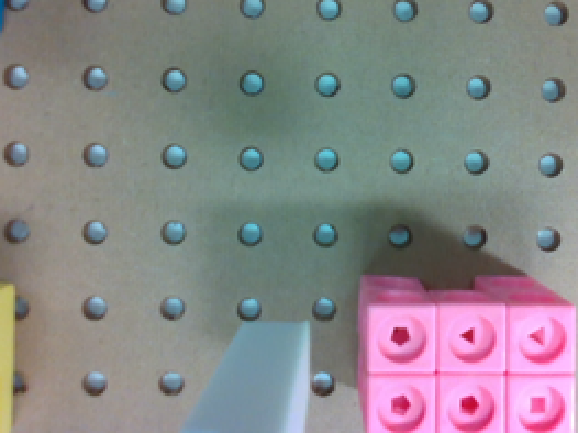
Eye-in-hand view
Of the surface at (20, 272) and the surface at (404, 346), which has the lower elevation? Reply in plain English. The surface at (20, 272) is lower.
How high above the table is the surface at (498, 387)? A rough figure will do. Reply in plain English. Its height is 4 centimeters.
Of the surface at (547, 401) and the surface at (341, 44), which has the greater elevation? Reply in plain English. It's the surface at (547, 401).
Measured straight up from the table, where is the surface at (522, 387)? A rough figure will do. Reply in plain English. It's 4 centimeters up.
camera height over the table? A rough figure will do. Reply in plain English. It's 23 centimeters up.
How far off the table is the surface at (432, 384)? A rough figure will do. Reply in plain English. Its height is 4 centimeters.
